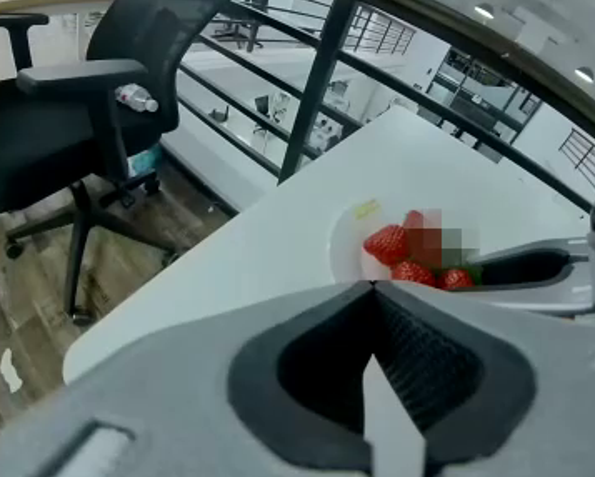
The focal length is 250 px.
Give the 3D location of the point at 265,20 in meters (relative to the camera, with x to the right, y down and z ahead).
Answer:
(-0.149, -0.677, 0.635)

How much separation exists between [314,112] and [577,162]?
315.45 inches

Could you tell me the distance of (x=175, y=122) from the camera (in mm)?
702

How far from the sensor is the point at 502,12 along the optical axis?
290.4cm

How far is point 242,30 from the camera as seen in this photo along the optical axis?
7.078 ft

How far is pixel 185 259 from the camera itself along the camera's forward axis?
17.3cm

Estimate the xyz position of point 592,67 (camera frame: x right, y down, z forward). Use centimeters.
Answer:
(721.3, -377.6, 244.9)

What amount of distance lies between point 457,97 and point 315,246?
291.47 inches

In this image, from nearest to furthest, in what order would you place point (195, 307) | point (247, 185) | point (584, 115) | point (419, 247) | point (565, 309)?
point (565, 309)
point (195, 307)
point (419, 247)
point (584, 115)
point (247, 185)

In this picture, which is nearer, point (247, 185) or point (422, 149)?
point (422, 149)

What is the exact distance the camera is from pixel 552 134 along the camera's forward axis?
4456mm

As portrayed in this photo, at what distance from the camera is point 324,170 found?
0.845 ft

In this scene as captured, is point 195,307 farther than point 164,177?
No

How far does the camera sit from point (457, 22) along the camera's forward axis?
338 millimetres

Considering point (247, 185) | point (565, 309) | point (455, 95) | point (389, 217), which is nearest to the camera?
point (565, 309)

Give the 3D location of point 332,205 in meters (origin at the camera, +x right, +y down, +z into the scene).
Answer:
(0.031, -0.029, 0.231)

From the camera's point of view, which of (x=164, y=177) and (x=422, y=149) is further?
(x=164, y=177)

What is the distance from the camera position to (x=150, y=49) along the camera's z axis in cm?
58.5

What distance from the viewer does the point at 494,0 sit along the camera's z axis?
110.89 inches

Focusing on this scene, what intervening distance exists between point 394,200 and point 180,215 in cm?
103.6

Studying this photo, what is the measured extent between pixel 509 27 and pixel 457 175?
709.7cm

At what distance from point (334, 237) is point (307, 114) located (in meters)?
0.668

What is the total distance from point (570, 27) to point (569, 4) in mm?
1106
